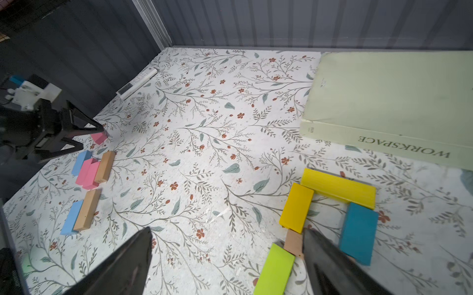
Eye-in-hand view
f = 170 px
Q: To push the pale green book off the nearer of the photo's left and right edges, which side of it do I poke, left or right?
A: Left
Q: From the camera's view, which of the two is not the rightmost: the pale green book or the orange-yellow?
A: The orange-yellow
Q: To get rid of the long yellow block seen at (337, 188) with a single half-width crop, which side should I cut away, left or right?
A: Right
